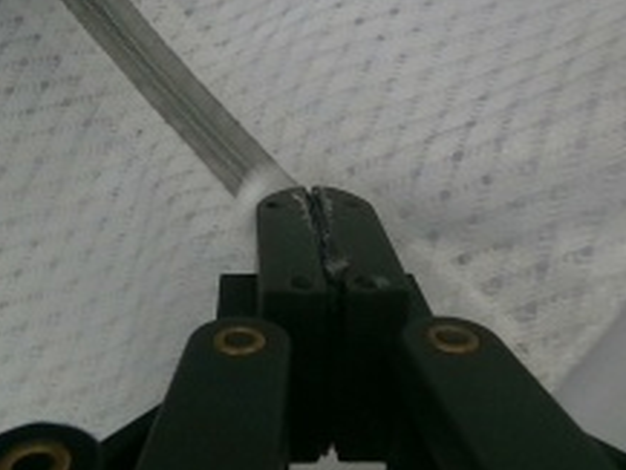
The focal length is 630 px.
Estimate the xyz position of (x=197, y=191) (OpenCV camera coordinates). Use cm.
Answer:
(-2.4, -0.9, 12.7)

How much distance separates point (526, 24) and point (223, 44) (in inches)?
2.70

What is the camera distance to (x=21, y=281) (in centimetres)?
13.6

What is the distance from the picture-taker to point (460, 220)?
0.103m

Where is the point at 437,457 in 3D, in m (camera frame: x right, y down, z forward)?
(0.012, 0.022, 0.062)

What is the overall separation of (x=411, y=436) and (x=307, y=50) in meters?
0.097

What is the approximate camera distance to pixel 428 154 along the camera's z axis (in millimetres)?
111

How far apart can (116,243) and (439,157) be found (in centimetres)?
6.7

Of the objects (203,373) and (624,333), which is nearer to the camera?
(203,373)

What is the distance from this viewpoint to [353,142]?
0.430ft

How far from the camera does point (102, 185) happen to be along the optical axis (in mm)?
143

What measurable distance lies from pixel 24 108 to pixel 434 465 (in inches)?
5.38

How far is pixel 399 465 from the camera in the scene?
7.5 cm

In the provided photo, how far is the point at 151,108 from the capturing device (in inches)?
5.76

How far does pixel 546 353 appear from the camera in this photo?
108mm

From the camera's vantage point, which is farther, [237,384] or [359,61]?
[359,61]

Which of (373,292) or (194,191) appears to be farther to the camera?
(194,191)

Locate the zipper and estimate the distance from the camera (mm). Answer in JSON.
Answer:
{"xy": [125, 36], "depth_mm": 155}
